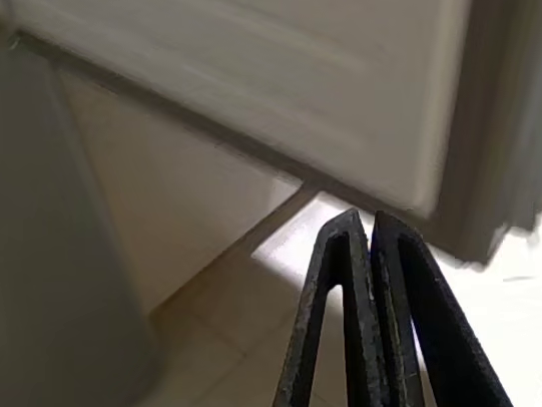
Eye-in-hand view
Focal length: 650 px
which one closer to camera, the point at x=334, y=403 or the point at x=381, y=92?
The point at x=381, y=92 is closest.
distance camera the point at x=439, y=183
Looks like 38.8 cm.
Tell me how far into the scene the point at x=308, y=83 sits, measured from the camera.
About 39.0 cm.
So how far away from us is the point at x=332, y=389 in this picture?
116.5 cm, roughly.
